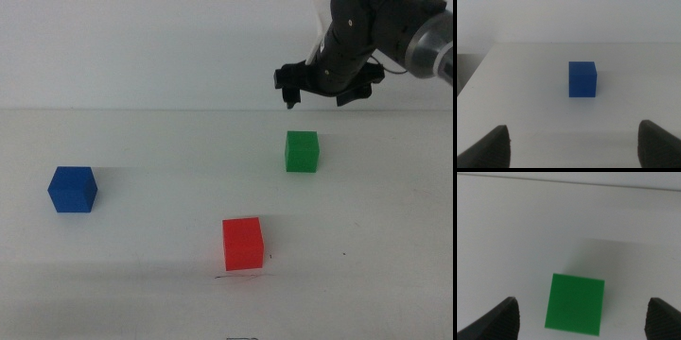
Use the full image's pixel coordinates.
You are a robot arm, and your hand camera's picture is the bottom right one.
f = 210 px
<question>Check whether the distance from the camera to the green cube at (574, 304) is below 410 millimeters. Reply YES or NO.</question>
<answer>YES</answer>
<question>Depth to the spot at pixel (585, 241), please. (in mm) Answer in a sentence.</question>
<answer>The distance from the camera to the spot at pixel (585, 241) is 252 millimeters.</answer>
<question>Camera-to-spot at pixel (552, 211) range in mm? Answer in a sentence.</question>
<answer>Judging by eye, the spot at pixel (552, 211) is 261 millimeters from the camera.</answer>
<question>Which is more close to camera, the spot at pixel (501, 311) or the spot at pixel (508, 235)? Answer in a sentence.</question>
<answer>Checking the spot at pixel (501, 311) against the spot at pixel (508, 235), the one with less depth is the spot at pixel (501, 311).</answer>
